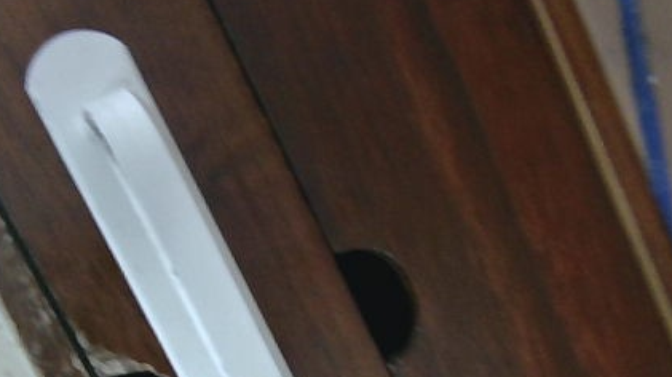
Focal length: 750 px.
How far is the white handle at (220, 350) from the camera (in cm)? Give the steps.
Real size ≈ 2.8 cm
Edge pixels: (178, 372), (266, 327)
Size in the image = √((266 − 178)² + (372 − 327)²) = 99 px
Depth = focal length × real size ÷ size in the image = 750 × 2.8 ÷ 99 = 21.2 cm
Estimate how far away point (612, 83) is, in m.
0.249
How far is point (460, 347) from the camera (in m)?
0.241
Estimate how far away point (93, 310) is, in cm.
21.1
